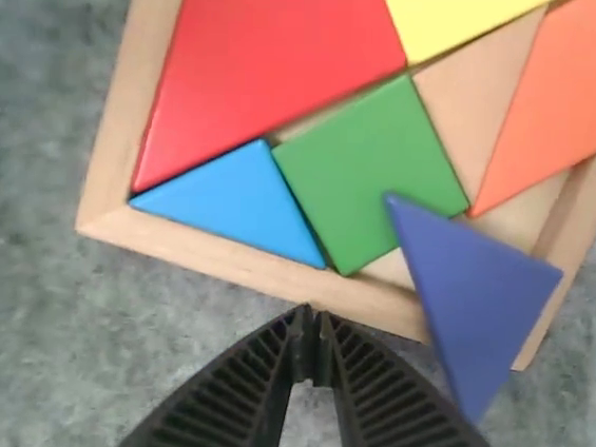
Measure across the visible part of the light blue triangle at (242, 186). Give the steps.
True span ~ 2.5 cm
Endpoints: (226, 237), (258, 140)
Apparent span = sqrt((258 - 226)**2 + (237 - 140)**2) = 102 px
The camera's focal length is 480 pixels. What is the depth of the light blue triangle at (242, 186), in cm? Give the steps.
Distance from the camera = focal length * true span / apparent span = 480 * 2.5 / 102 = 11.8 cm
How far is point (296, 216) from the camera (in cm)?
11.7
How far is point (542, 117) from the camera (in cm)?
11.7
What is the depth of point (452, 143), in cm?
11.7
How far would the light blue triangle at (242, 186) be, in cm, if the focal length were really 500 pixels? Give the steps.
Distance from the camera = focal length * true span / apparent span = 500 * 2.5 / 102 = 12.3 cm
